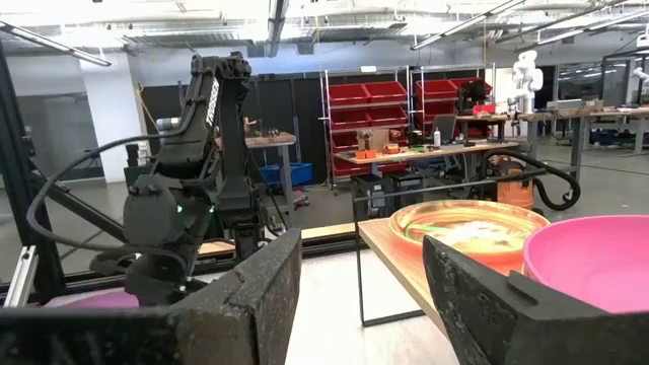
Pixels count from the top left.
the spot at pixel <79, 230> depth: 136 in
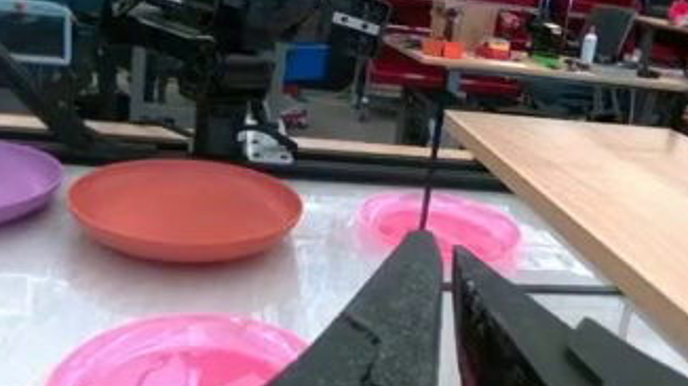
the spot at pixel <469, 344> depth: 4 in
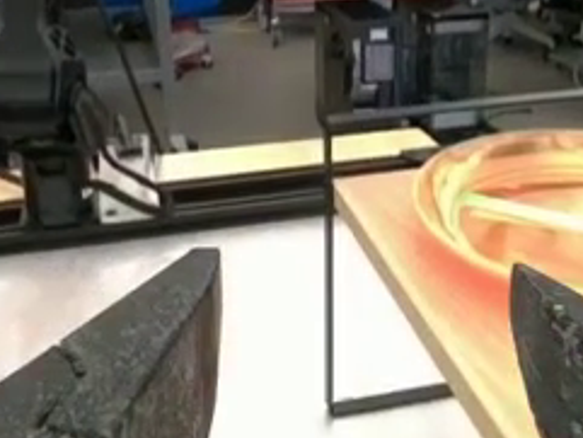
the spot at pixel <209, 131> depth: 118 in
